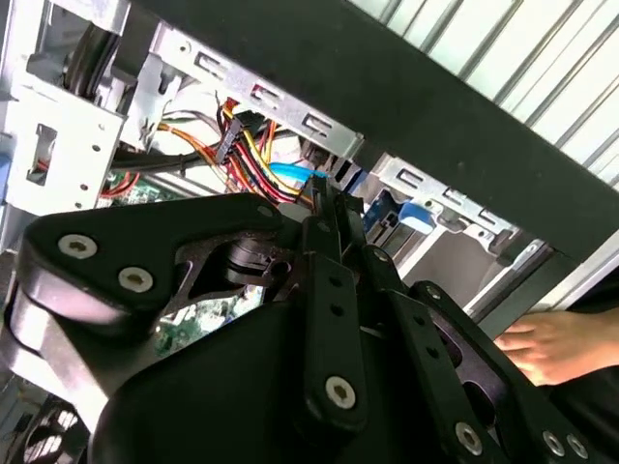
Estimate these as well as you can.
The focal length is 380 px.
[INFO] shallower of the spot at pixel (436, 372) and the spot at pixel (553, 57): the spot at pixel (436, 372)
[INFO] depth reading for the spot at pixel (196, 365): 6.5 cm
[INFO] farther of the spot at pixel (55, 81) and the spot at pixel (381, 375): the spot at pixel (55, 81)
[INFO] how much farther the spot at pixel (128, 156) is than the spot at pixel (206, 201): 14.3 cm
